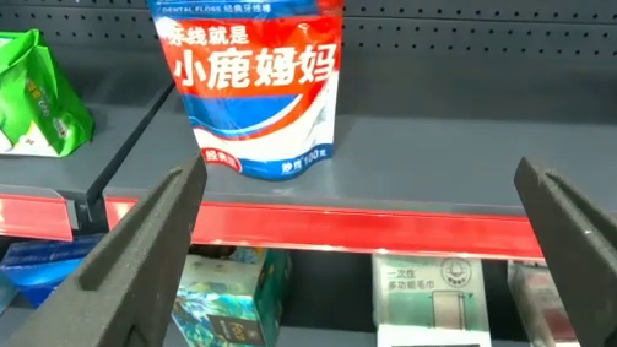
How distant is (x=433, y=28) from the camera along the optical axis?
515mm

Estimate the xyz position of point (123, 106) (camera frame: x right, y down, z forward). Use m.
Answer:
(-0.206, -0.074, 0.461)

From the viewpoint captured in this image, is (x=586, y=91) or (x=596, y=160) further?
(x=586, y=91)

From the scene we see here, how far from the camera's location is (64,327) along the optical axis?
0.07 m

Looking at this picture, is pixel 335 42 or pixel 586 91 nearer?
pixel 335 42

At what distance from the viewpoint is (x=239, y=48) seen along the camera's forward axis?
31.5 centimetres

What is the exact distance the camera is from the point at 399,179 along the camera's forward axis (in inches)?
13.95

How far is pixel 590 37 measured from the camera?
50.4 centimetres

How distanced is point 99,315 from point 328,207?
26.4 cm

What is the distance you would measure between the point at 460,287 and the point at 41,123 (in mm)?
575

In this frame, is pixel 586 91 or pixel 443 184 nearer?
pixel 443 184

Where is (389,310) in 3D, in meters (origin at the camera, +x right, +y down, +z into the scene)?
(0.123, 0.210, 0.595)

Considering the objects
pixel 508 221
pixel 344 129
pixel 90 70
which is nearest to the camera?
pixel 508 221

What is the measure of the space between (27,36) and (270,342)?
1.578 feet

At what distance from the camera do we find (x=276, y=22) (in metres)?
0.31

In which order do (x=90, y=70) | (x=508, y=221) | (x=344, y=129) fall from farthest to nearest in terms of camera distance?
(x=90, y=70) > (x=344, y=129) > (x=508, y=221)

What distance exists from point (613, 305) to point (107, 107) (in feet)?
1.60

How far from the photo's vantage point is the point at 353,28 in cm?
52.7

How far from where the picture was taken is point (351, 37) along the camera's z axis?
53.5cm

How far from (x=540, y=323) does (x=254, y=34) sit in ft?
1.99

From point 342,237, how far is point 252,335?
0.30 meters

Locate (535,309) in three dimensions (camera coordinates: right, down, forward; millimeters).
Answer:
(368, 221, 619)

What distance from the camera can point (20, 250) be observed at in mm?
666
